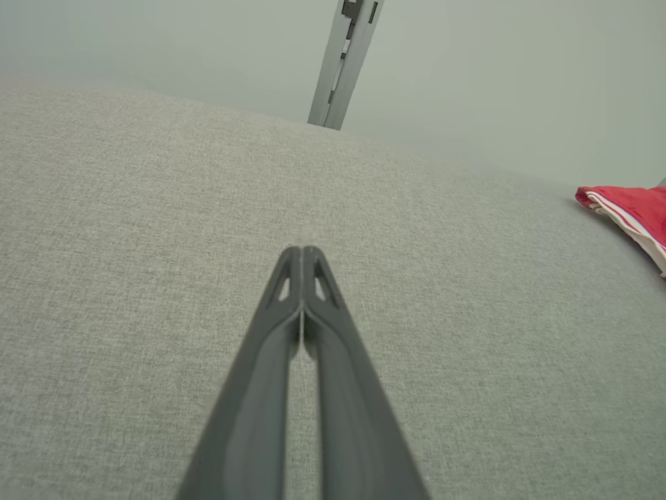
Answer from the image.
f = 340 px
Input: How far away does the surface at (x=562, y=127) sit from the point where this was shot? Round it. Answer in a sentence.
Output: The surface at (x=562, y=127) appears at a camera distance of 0.83m.
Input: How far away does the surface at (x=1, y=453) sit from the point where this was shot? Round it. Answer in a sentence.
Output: The surface at (x=1, y=453) appears at a camera distance of 0.11m.
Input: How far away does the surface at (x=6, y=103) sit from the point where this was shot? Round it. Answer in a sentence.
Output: The surface at (x=6, y=103) appears at a camera distance of 0.26m.
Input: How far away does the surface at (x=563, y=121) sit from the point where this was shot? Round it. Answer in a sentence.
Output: The surface at (x=563, y=121) appears at a camera distance of 0.82m.
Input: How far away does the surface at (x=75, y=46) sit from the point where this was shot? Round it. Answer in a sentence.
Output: The surface at (x=75, y=46) appears at a camera distance of 0.53m.
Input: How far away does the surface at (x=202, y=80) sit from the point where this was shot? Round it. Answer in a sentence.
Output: The surface at (x=202, y=80) appears at a camera distance of 0.61m.
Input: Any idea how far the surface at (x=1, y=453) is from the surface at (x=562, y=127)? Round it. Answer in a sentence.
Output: The surface at (x=562, y=127) lies at a distance from the surface at (x=1, y=453) of about 1.05m.
